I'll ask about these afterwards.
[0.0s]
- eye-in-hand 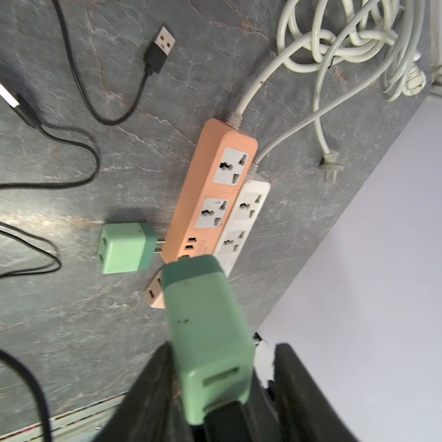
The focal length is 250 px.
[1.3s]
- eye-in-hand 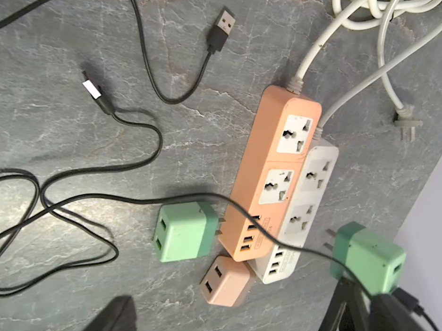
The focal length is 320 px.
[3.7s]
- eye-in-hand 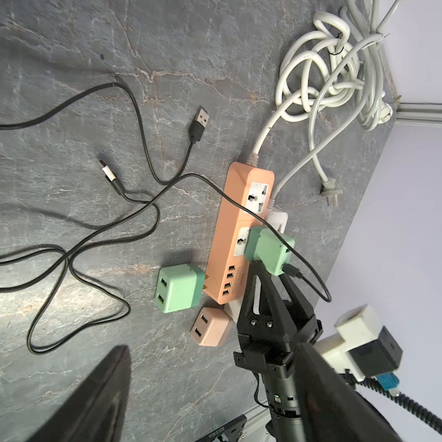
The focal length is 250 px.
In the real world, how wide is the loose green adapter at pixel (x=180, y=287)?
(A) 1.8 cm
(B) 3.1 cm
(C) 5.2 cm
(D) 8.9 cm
(C)
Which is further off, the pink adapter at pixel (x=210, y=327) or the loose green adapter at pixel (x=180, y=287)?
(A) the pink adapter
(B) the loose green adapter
(A)
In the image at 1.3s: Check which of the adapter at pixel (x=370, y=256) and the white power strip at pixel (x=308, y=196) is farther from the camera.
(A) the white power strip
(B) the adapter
(A)
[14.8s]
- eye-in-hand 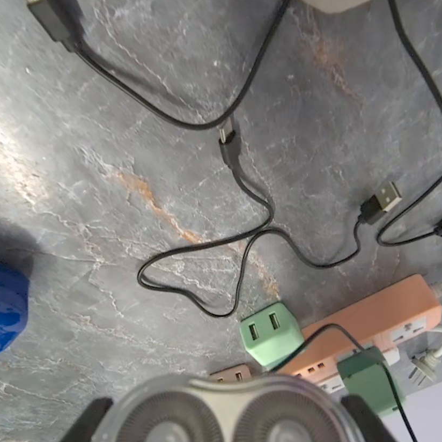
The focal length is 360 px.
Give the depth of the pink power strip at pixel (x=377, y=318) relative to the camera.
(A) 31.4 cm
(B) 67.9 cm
(A)
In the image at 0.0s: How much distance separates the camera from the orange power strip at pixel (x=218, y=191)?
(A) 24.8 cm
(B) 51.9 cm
(A)
